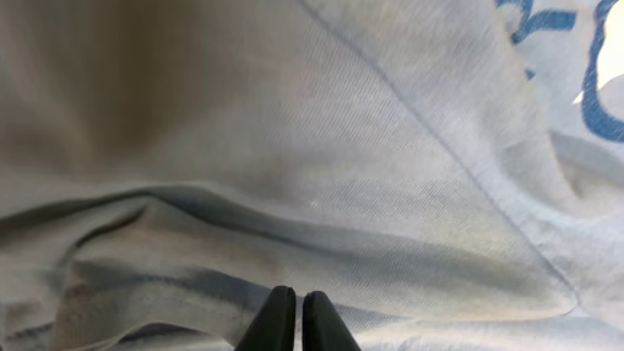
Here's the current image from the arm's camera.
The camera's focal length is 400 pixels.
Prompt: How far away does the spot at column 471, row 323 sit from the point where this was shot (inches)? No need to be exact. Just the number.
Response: 6

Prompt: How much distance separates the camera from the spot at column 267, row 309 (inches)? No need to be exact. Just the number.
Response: 3

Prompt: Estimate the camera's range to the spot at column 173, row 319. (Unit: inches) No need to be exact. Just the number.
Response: 5

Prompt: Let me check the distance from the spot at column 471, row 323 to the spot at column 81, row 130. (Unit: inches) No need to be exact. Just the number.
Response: 6

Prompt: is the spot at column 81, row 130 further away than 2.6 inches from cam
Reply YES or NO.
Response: YES

